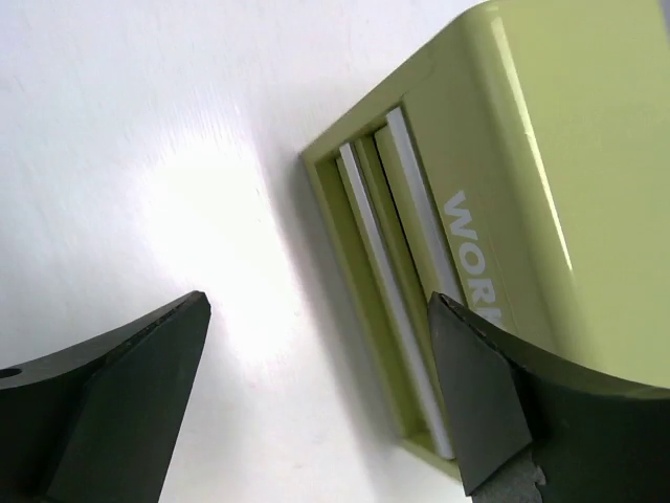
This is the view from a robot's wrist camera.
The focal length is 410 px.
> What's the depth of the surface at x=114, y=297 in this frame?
28.2 centimeters, roughly.
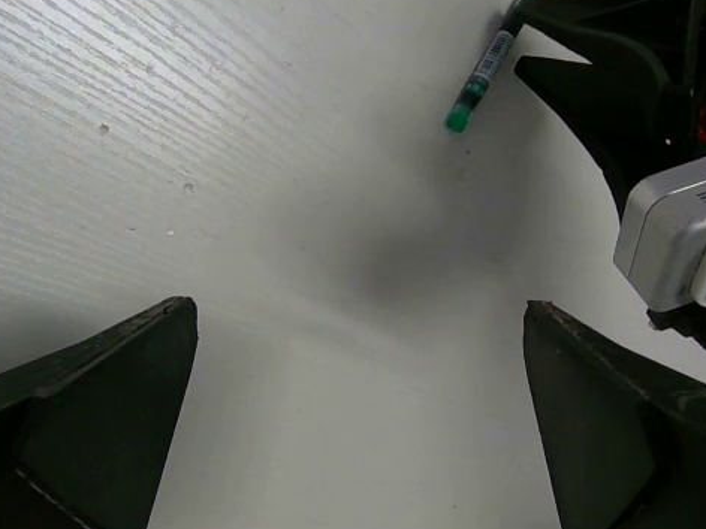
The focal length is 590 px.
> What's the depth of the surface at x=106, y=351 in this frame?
10.6 centimeters, roughly.
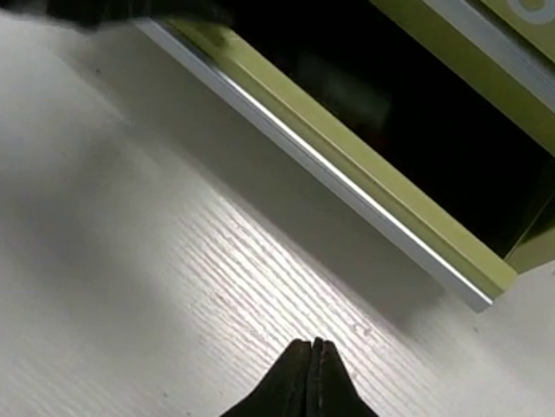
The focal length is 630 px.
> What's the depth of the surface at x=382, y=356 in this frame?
30.5 centimeters, roughly.
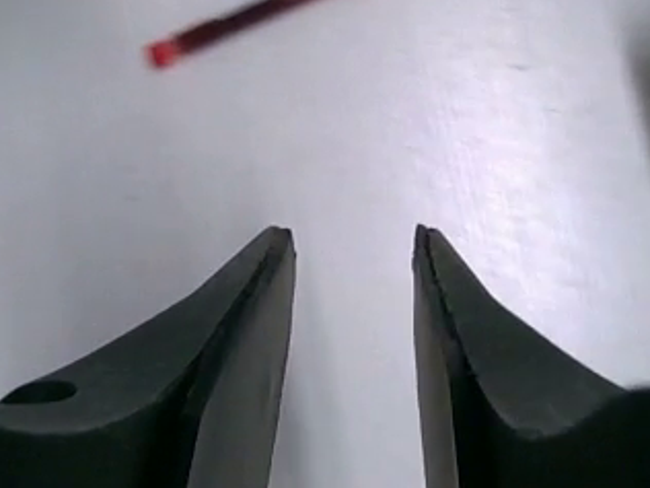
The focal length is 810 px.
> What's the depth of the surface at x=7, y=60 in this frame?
31.8 centimeters, roughly.
